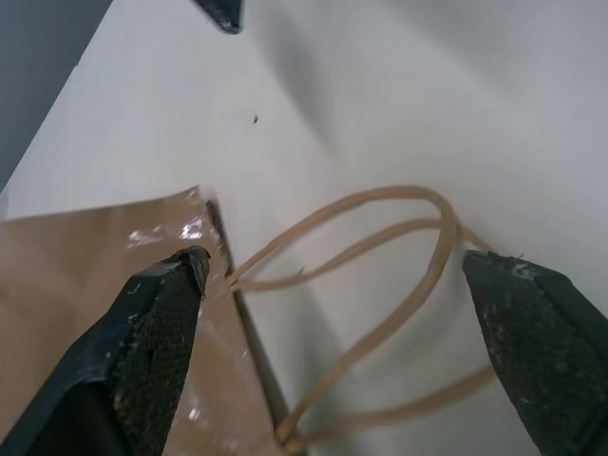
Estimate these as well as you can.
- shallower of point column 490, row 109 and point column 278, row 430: point column 490, row 109
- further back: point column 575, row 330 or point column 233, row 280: point column 233, row 280
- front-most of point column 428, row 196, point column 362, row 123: point column 428, row 196
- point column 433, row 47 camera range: 0.128 m
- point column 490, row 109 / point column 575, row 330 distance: 0.072 m
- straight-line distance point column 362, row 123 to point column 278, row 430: 0.115 m
